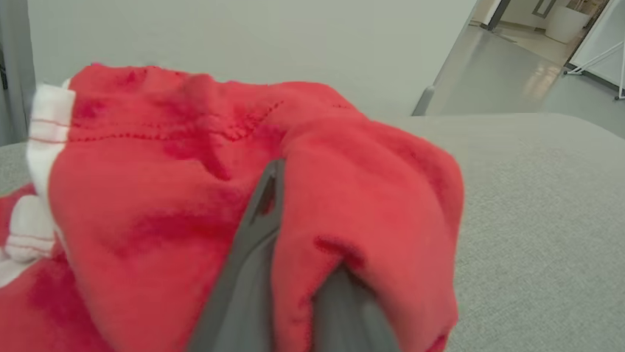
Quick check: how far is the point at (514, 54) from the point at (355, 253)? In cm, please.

345.9cm.

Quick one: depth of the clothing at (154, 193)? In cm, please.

9.3cm.

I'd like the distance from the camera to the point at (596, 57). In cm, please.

275.3cm.

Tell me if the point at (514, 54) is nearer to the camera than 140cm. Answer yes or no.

No.

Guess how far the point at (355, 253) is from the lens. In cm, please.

6.9cm.

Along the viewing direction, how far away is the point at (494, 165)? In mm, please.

431mm.

